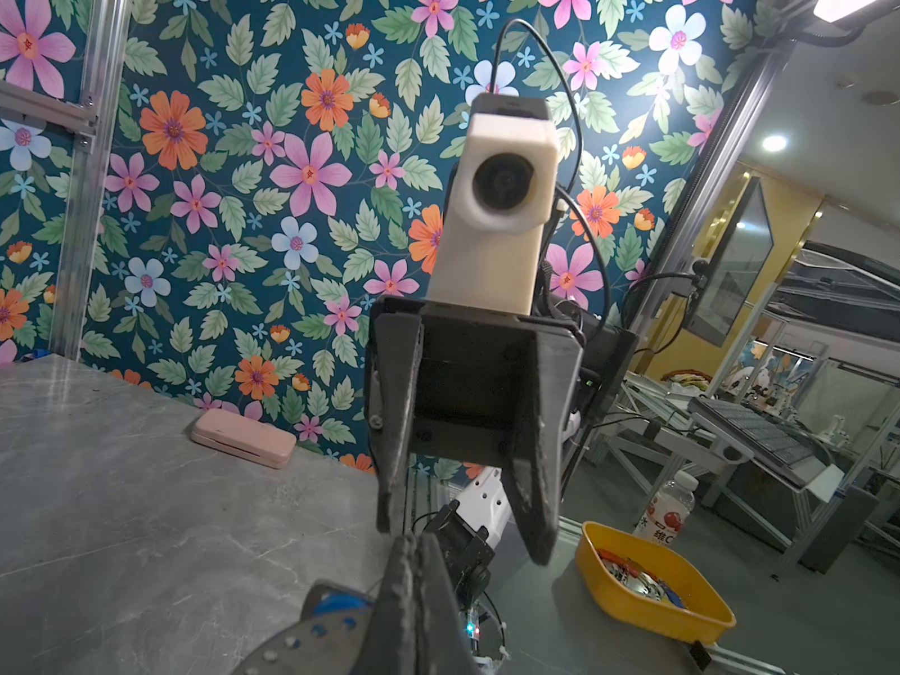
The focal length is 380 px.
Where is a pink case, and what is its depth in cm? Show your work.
Location: (228, 432)
Opposite edges: (196, 421), (291, 453)
Apparent size = √((291 − 196)² + (453 − 421)²) = 100 px
Physical size ≈ 16.5 cm
Distance = focal length × physical size ÷ apparent size = 380 × 16.5 ÷ 100 = 62.7 cm
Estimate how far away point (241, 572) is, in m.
0.468
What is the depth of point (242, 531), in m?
0.520
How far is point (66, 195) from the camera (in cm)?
66.4
